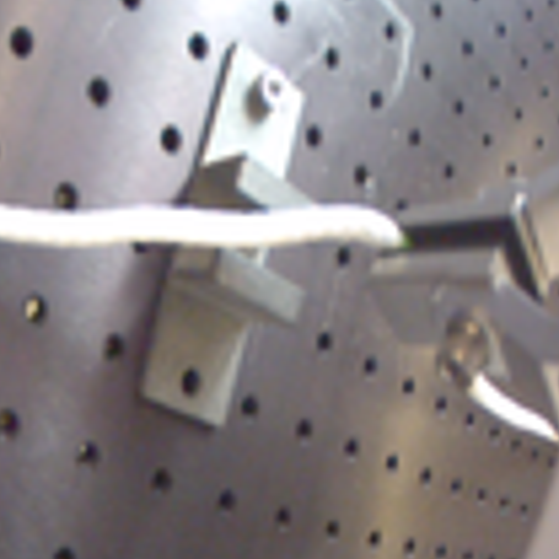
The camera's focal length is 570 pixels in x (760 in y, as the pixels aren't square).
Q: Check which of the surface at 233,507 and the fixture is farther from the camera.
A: The surface at 233,507.
